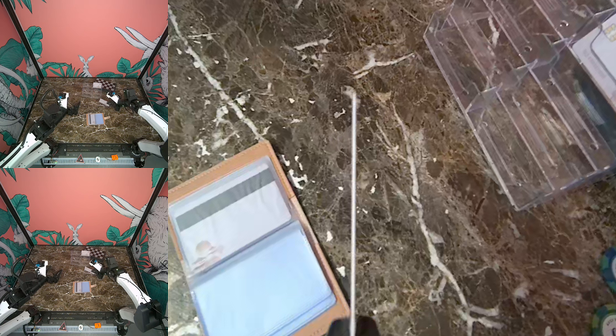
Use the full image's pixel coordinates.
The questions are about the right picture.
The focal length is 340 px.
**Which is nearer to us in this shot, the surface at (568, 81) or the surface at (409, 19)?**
The surface at (568, 81).

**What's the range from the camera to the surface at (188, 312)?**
260mm.

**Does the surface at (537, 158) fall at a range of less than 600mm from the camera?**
Yes.

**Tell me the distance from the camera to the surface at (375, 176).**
318mm.

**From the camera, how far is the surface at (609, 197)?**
339mm.

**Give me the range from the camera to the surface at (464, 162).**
334mm.

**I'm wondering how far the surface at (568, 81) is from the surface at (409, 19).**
175mm.

